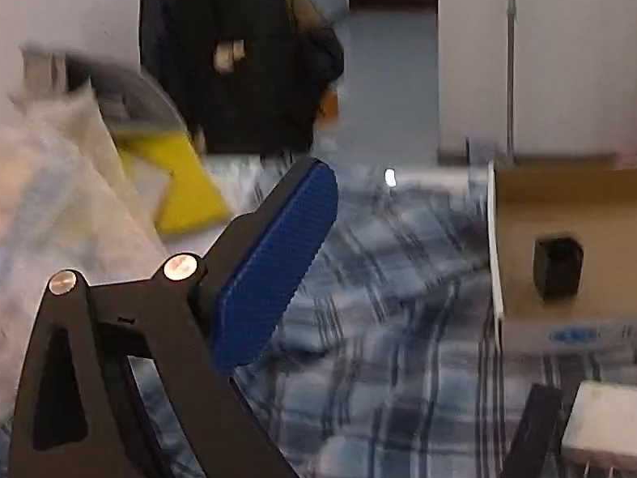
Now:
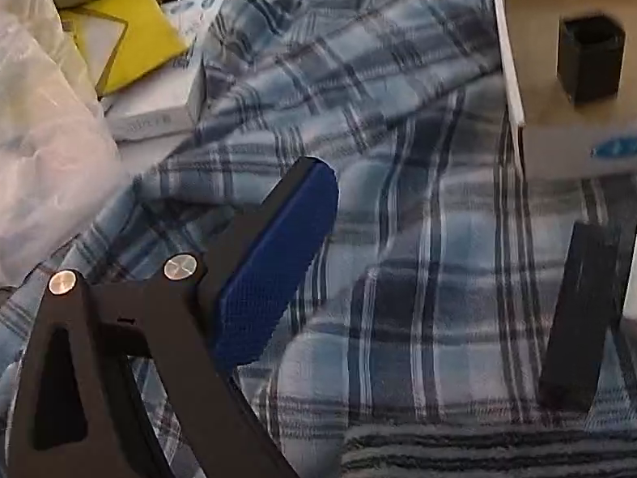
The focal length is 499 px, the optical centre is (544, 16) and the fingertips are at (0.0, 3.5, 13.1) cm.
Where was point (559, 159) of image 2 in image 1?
[528, 340]
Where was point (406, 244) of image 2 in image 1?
[412, 388]
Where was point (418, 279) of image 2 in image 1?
[420, 411]
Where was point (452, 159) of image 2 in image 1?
[448, 332]
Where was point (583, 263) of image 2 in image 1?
[536, 409]
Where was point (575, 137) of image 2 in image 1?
[539, 326]
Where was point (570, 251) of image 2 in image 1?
[529, 401]
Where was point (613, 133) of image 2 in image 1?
[567, 325]
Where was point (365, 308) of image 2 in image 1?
[382, 426]
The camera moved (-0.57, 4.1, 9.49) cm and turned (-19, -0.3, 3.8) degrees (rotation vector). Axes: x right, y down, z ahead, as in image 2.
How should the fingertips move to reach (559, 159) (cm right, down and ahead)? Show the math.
In image 1: (528, 340)
Lens distortion: too large to triangulate
Depth by eye ~ 21.6 cm
Right of the camera = (x - centre x) * depth / focal length = (559 - 544) * 21.6 / 499 = 0.6 cm
Down from the camera = (y - centre y) * depth / focal length = (159 - 16) * 21.6 / 499 = 6.2 cm
From the fingertips = (right, down, depth) - fingertips = (0.6, 6.2, 21.6) - (0.0, 3.5, 13.1) = (0.6, 2.7, 8.5) cm
If I closed now, would that point be between the fingertips? no
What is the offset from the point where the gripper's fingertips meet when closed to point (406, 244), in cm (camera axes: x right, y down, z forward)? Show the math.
In image 1: (412, 388)
Lens distortion: too large to triangulate
Depth by eye ~ 18.6 cm
Right of the camera ~ -5.7 cm
Down from the camera ~ 9.4 cm
From the fingertips = (right, down, depth) - fingertips = (-5.7, 9.4, 18.6) - (0.0, 3.5, 13.1) = (-5.7, 5.9, 5.5) cm
If I closed now, would that point be between the fingertips? no
